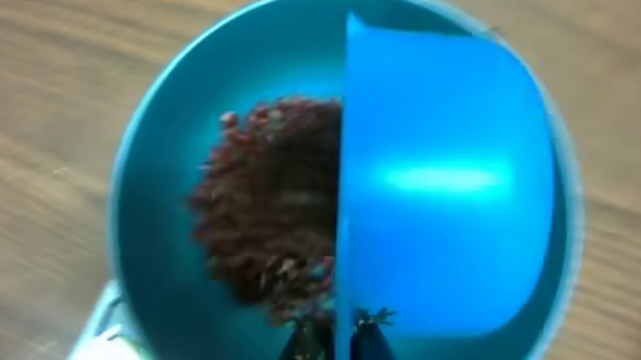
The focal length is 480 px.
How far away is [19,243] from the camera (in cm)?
24.8

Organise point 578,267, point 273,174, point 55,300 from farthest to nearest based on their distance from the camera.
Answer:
1. point 578,267
2. point 55,300
3. point 273,174

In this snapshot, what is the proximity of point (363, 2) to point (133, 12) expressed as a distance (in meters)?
0.146

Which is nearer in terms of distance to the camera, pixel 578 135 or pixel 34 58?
pixel 34 58

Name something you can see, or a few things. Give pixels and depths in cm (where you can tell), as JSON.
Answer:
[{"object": "scoop", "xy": [443, 227]}, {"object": "bowl", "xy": [154, 160], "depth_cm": 17.7}]

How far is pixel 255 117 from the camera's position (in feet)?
0.698

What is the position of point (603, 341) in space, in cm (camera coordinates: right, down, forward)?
(17.2, 9.8, 28.2)

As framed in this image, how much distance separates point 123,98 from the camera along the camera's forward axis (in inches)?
10.16

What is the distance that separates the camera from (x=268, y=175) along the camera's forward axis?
0.690 feet

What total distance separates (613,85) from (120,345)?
32.0 centimetres

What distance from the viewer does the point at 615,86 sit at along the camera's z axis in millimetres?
294

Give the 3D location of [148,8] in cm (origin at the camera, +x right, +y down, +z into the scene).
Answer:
(-9.2, -9.3, 26.2)

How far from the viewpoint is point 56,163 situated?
0.828ft

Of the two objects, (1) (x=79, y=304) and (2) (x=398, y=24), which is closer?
(2) (x=398, y=24)

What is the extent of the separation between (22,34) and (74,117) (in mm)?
51

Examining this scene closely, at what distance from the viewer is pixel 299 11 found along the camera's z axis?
178 mm

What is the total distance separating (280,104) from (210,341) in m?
0.102

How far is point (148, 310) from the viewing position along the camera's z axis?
165mm
